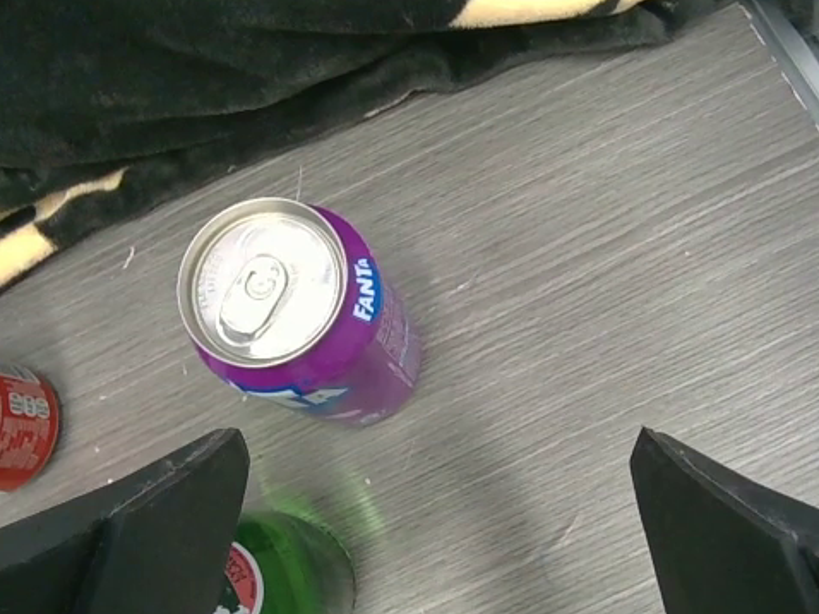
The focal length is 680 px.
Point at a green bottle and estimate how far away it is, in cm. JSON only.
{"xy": [290, 585], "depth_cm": 21.5}
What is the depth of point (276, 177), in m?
0.337
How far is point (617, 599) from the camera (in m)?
0.280
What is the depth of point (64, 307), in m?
0.337
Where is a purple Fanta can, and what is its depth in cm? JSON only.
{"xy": [293, 316], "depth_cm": 20.2}
